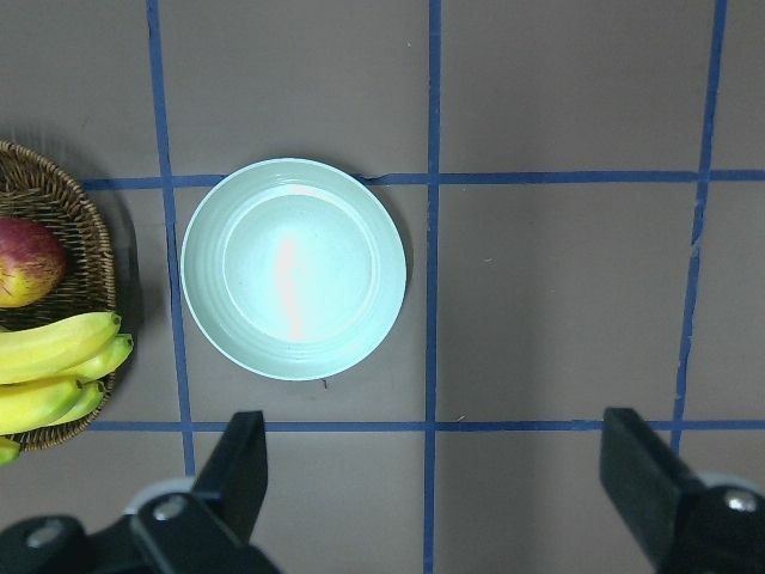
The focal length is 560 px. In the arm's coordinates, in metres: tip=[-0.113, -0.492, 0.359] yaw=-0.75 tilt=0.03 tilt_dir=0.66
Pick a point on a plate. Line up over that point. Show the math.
Plate: at (293, 263)
Spot straight below the gripper: (411, 259)
Offset right in the picture ≈ -0.107 m
Offset up in the picture ≈ -0.001 m
Picture right, in the arm's axes = (cos(yaw), sin(yaw)) = (cos(-0.75), sin(-0.75)) = (0.732, -0.682)
Picture up, in the arm's axes = (-sin(yaw), cos(yaw)) = (0.682, 0.732)
Move = offset right × picture right + offset up × picture up = -0.107 × (0.732, -0.682) + (-0.001) × (0.682, 0.732) = (-0.079, 0.072) m
Goal = tip + move = (-0.113, -0.492) + (-0.079, 0.072) = (-0.192, -0.420) m
Distance to move = √((-0.079)² + 0.072²) = 0.107 m
Already lined up (within 0.02 m)? 0.107 ≥ 0.02, so no
